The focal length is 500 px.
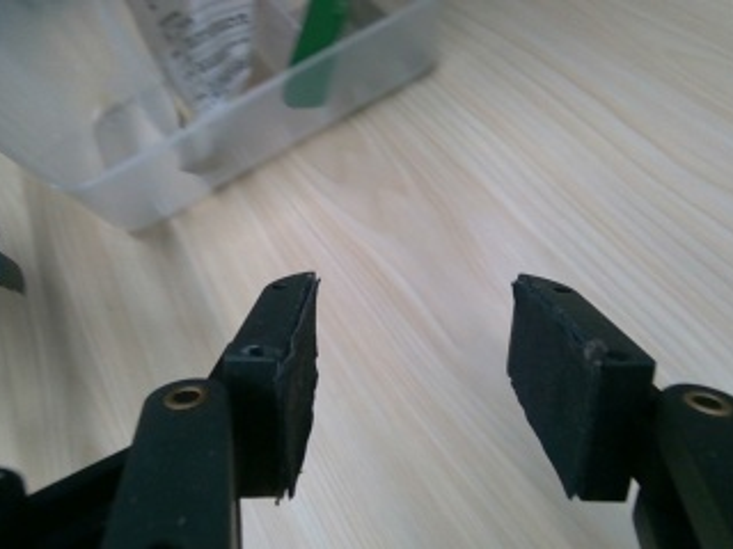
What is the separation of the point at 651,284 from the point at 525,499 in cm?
10.0

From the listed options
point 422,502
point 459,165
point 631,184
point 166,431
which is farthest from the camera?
point 459,165

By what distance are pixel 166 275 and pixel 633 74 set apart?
0.875ft

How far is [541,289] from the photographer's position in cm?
9.5

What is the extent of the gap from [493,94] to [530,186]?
0.220 feet

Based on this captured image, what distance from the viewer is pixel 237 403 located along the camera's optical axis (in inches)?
2.83

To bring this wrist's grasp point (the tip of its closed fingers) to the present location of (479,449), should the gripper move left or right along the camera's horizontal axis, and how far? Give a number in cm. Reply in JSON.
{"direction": "right", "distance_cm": 3.4}

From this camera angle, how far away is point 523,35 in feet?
0.955

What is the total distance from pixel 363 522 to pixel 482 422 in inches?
2.30

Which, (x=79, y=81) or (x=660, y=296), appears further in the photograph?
(x=79, y=81)

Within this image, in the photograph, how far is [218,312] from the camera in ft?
0.799

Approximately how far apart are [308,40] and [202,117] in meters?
0.063

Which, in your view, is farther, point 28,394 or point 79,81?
point 79,81

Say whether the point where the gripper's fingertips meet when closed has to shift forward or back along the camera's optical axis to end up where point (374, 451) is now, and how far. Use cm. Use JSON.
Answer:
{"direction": "forward", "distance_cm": 8.3}

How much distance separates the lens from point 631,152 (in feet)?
0.772

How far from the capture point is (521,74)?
277 millimetres

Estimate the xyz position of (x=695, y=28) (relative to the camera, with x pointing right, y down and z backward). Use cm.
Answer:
(17.5, -13.1, -26.4)

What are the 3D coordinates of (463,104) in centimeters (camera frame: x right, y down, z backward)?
(5.4, -9.4, -27.5)

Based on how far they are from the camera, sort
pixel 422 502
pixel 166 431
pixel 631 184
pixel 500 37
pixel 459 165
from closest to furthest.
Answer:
pixel 166 431 < pixel 422 502 < pixel 631 184 < pixel 459 165 < pixel 500 37

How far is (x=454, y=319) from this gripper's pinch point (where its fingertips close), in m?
0.107

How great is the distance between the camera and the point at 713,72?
0.247 metres

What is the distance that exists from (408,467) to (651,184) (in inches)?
6.50

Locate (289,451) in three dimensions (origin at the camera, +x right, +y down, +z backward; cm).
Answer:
(-1.2, 2.8, -7.7)

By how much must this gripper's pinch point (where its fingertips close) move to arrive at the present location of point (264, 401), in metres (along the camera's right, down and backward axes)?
(-0.023, 0.010, 0.041)

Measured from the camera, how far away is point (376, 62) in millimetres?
266

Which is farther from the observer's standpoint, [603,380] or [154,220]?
[154,220]

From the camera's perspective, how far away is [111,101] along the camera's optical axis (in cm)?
33.4
